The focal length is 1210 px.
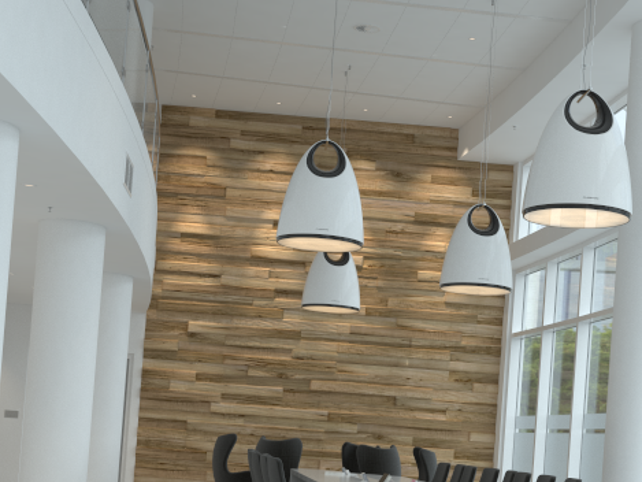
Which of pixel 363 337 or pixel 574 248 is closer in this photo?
pixel 574 248

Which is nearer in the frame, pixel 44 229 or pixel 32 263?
pixel 44 229

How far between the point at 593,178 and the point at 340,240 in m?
3.00

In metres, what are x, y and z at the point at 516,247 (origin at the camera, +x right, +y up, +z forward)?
(3.15, -0.11, 19.77)

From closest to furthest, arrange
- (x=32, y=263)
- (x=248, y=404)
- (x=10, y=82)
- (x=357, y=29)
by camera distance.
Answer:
(x=10, y=82)
(x=32, y=263)
(x=357, y=29)
(x=248, y=404)

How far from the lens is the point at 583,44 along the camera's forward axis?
15389 mm

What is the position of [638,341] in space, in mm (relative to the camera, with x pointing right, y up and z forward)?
(3543, -1124, 13562)

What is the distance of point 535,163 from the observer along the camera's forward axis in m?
10.00

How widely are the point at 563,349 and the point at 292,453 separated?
4.89 metres

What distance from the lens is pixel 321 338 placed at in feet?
68.5

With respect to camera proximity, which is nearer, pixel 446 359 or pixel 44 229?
pixel 44 229

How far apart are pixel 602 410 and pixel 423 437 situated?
4.66 m

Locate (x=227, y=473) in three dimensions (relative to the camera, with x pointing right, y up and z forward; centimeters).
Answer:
(-134, -333, 1721)

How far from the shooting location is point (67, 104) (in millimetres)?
8800

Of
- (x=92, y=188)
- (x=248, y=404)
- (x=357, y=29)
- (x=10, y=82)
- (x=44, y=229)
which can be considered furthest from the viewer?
(x=248, y=404)

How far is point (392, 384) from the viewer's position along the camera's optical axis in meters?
20.8

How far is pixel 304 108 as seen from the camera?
21.0 meters

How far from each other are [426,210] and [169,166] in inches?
177

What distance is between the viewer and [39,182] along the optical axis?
10.2 metres

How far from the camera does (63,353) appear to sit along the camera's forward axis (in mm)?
11704

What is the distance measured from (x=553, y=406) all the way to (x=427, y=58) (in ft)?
18.4

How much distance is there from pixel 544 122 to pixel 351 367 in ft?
17.3

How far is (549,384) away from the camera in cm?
1906
